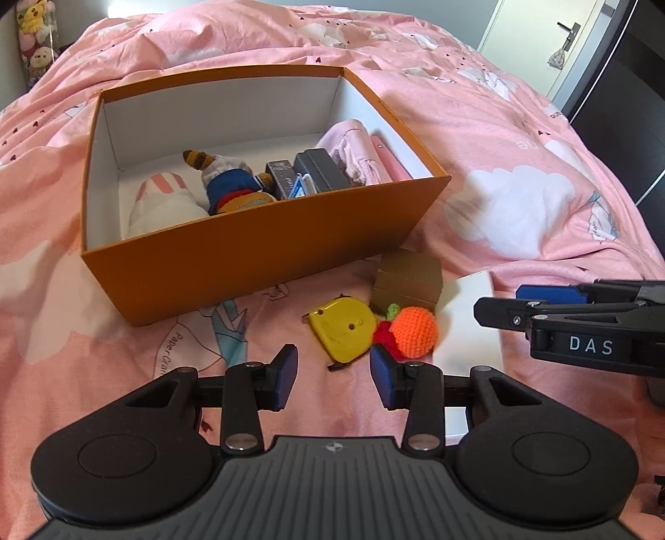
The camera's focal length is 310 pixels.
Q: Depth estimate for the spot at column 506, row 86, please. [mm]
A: 732 mm
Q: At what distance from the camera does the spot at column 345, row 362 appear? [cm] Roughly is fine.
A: 25 cm
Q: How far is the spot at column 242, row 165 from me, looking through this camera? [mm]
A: 279 mm
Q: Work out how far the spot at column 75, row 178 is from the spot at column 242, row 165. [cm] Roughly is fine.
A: 20 cm
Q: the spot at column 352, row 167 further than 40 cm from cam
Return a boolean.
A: false
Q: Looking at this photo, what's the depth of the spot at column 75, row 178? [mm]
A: 244 mm
